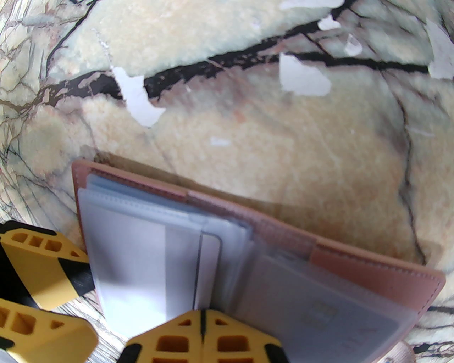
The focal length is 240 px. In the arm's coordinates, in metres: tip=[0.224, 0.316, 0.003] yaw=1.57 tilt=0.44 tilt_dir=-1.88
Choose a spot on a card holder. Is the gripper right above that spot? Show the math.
Card holder: pixel (376, 280)
Where the gripper would land: (212, 297)
Error right in the image ≈ 0.058 m
Error up in the image ≈ 0.030 m
Image right, in the arm's axes = (cos(yaw), sin(yaw)) = (cos(1.57), sin(1.57)) = (0.001, 1.000)
Image up, in the arm's axes = (-sin(yaw), cos(yaw)) = (-1.000, 0.001)
Move = error right × image right + error up × image up = 0.058 × (0.001, 1.000) + 0.030 × (-1.000, 0.001) = (-0.030, 0.058) m
Goal = tip + move = (0.224, 0.316) + (-0.030, 0.058) = (0.194, 0.374) m
Distance to move = √((-0.030)² + 0.058²) = 0.065 m
Lined up (within 0.02 m)? 0.065 ≥ 0.02, so no
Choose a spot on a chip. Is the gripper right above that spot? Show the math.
Chip: pixel (321, 313)
Where the gripper would land: (212, 297)
Error right in the image ≈ 0.043 m
Error up in the image ≈ 0.017 m (as if seen from straight overhead; perspective puts the point's pixel below the landing spot)
Image right, in the arm's axes = (cos(yaw), sin(yaw)) = (cos(1.57), sin(1.57)) = (0.001, 1.000)
Image up, in the arm's axes = (-sin(yaw), cos(yaw)) = (-1.000, 0.001)
Move = error right × image right + error up × image up = 0.043 × (0.001, 1.000) + 0.017 × (-1.000, 0.001) = (-0.017, 0.043) m
Goal = tip + move = (0.224, 0.316) + (-0.017, 0.043) = (0.207, 0.359) m
Distance to move = √((-0.017)² + 0.043²) = 0.046 m
Lined up (within 0.02 m)? 0.046 ≥ 0.02, so no
